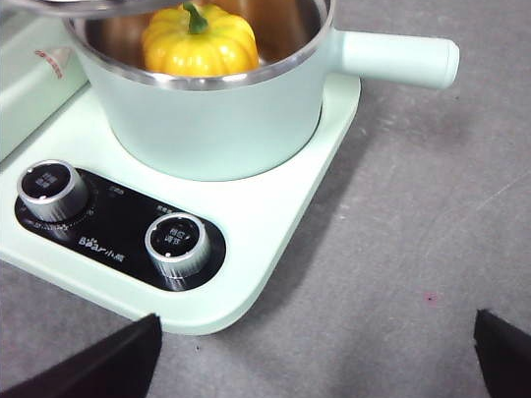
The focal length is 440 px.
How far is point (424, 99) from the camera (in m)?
0.44
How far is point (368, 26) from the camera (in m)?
0.49
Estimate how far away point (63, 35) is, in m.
0.31
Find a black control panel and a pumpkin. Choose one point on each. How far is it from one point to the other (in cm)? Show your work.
Black control panel: pixel (119, 229), depth ~ 27.0 cm
Pumpkin: pixel (200, 41), depth ~ 28.9 cm
Difference in the image plane ~ 12.9 cm
Depth difference = 28.9 - 27.0 = 1.9 cm
Straight-line distance = sqrt(difference in the image plane**2 + depth difference**2) = sqrt(12.9**2 + 1.9**2) = 13.0 cm
